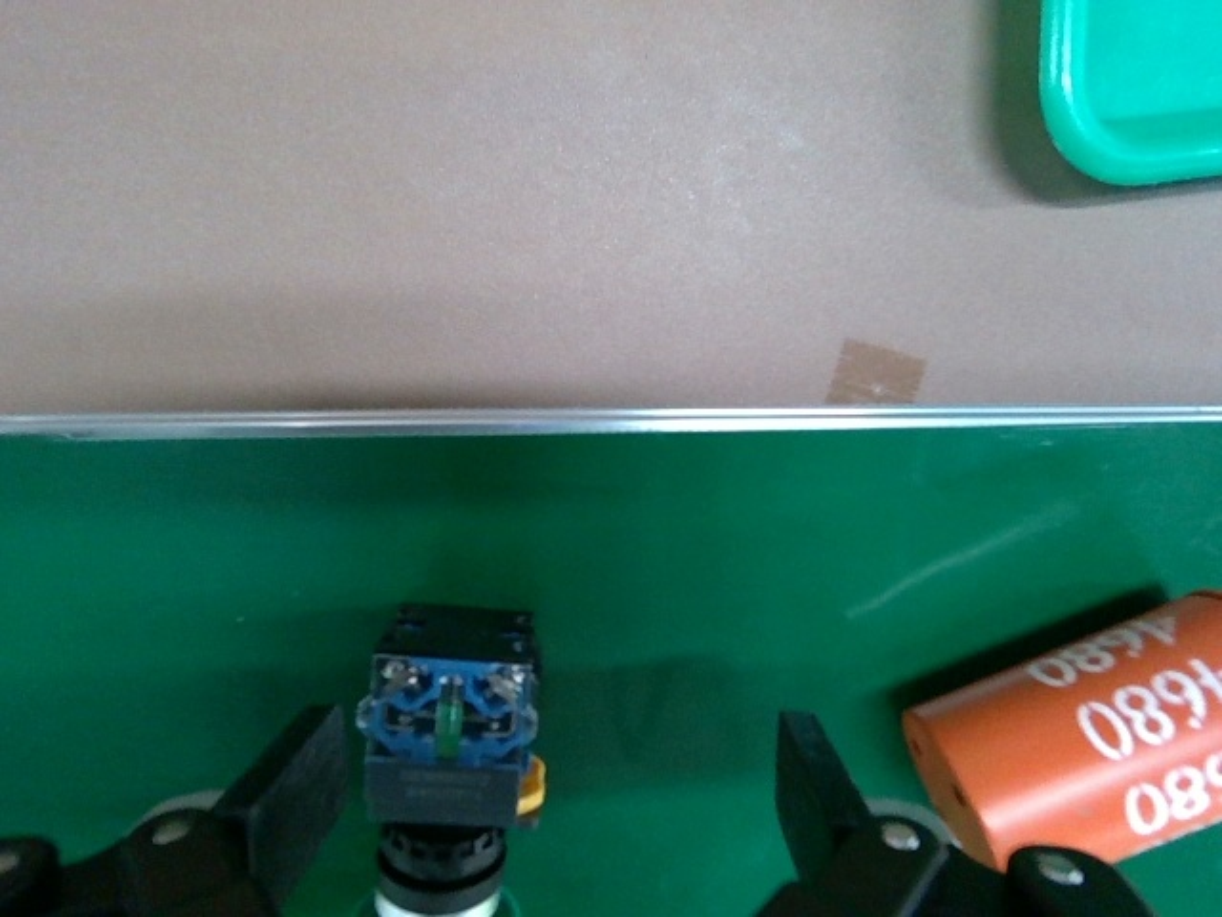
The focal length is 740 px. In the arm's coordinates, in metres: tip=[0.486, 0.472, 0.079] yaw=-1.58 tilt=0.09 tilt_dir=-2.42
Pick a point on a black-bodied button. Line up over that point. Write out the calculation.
Black-bodied button: at (453, 736)
Spot straight below the gripper: (566, 691)
Offset right in the picture ≈ -0.023 m
Offset up in the picture ≈ 0.007 m, after correcting for the viewing angle (in raw pixels, the point is below the landing spot)
Picture right, in the arm's axes = (cos(yaw), sin(yaw)) = (cos(-1.58), sin(-1.58)) = (-0.009, -1.000)
Picture up, in the arm's axes = (-sin(yaw), cos(yaw)) = (1.000, -0.009)
Move = offset right × picture right + offset up × picture up = -0.023 × (-0.009, -1.000) + 0.007 × (1.000, -0.009) = (0.007, 0.023) m
Goal = tip + move = (0.486, 0.472) + (0.007, 0.023) = (0.493, 0.495) m
Length of the move = √(0.007² + 0.023²) = 0.024 m
Lined up before the move (within 0.02 m)? 0.024 ≥ 0.02, so no
